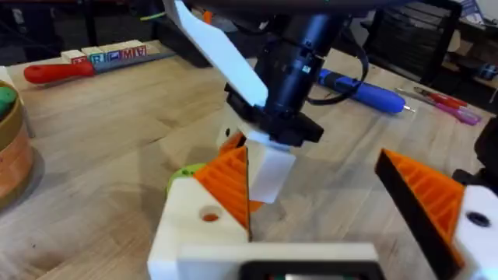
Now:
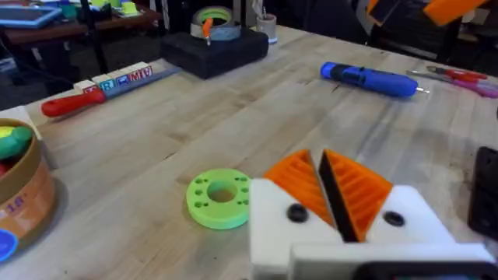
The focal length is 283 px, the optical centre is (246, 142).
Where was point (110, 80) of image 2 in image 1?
[101, 54]
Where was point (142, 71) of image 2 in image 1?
[135, 49]
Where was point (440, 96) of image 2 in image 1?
[424, 116]
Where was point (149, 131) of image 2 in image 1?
[137, 112]
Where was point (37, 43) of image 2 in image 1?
[20, 5]
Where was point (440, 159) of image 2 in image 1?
hidden
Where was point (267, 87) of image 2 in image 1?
hidden
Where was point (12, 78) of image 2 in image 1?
out of view
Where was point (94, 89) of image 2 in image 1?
[83, 61]
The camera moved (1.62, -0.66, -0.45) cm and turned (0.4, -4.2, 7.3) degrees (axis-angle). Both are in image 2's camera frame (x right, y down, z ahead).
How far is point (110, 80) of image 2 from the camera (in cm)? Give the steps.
Same point in image 1: (101, 54)
Lens distortion: small
Without the rotation = (101, 54) rotated by (-0.4, 4.2, -7.3) degrees = (117, 76)
Parallax in x = 117 - 110 = 7 px, too small to triangulate
Estimated depth ~ 57.1 cm
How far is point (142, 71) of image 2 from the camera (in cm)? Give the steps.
Same point in image 1: (135, 49)
Lens distortion: small
Without the rotation = (135, 49) rotated by (-0.4, 4.2, -7.3) degrees = (148, 67)
Parallax in x = 148 - 142 = 6 px, too small to triangulate
Estimated depth ~ 61.5 cm
